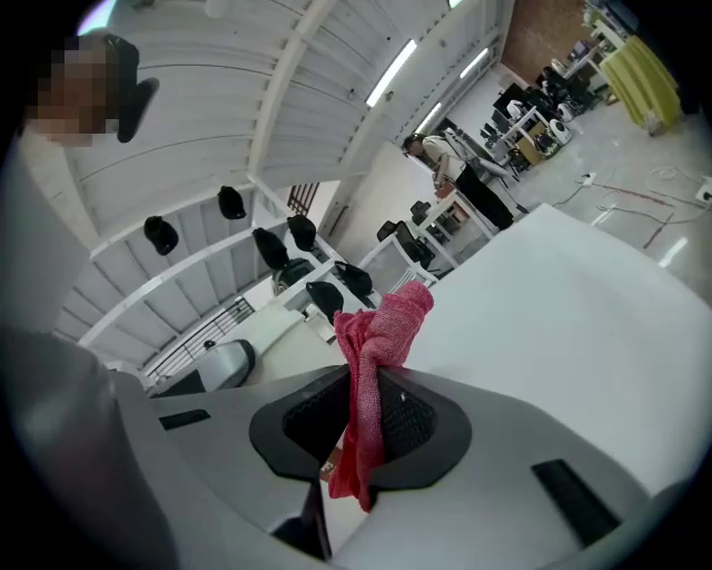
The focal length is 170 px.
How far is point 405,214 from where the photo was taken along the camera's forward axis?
4.30m

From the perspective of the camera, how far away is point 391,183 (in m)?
4.01

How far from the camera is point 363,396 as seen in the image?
0.306 ft

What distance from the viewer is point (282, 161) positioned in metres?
2.10

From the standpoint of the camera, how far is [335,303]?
77.3 centimetres

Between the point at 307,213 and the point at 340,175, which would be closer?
the point at 340,175

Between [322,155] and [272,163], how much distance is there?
1072mm

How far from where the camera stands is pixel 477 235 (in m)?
2.33

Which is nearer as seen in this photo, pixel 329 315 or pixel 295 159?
pixel 329 315

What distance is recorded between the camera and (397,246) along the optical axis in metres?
1.22

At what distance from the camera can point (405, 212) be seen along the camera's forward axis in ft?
14.02

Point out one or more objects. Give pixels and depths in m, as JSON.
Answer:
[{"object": "cloth", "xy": [379, 333], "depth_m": 0.104}]

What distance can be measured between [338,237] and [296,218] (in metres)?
4.77

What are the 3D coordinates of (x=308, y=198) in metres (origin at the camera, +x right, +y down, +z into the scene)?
(-1.513, -2.306, 4.178)

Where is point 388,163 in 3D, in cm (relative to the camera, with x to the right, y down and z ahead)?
(62.5, -308.0, 375.4)

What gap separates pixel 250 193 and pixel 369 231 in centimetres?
418.7

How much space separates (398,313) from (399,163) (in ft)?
15.53

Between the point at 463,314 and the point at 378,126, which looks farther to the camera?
the point at 378,126
